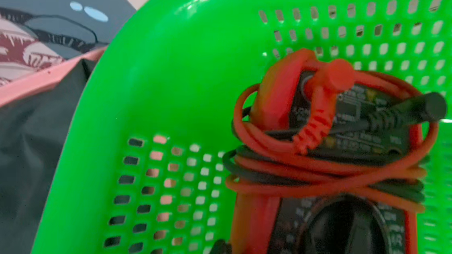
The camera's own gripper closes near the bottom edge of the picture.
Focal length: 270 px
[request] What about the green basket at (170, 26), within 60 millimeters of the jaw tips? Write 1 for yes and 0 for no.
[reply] 0
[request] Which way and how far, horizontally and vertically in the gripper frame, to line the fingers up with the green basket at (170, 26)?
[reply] left 39 millimeters, then up 63 millimeters
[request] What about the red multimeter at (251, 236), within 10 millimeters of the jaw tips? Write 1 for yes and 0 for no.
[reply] 0
